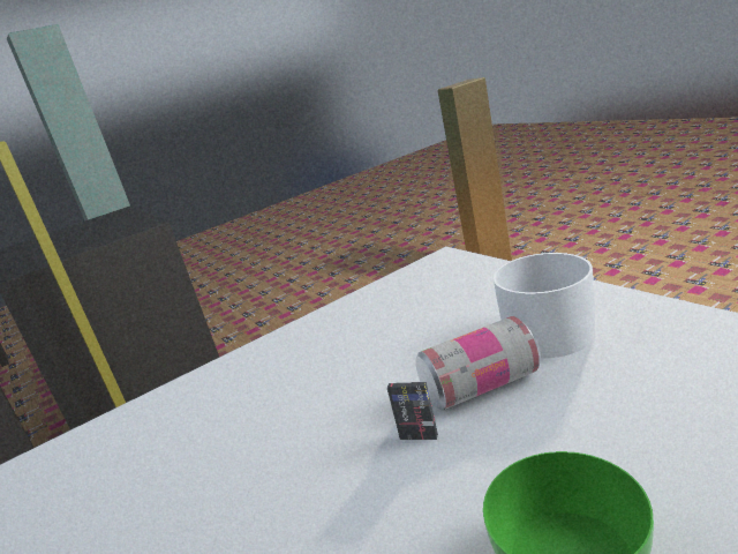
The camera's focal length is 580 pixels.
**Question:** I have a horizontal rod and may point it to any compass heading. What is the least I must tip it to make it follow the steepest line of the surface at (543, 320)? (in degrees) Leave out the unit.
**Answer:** 88

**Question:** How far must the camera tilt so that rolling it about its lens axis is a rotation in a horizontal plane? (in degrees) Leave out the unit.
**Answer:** 68

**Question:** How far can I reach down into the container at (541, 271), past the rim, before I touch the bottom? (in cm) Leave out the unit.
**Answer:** 8

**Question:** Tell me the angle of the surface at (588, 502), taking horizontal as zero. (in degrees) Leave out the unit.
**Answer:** 64

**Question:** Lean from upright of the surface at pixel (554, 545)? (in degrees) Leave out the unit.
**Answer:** 90

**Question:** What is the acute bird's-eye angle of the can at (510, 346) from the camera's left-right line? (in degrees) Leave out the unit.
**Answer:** 19

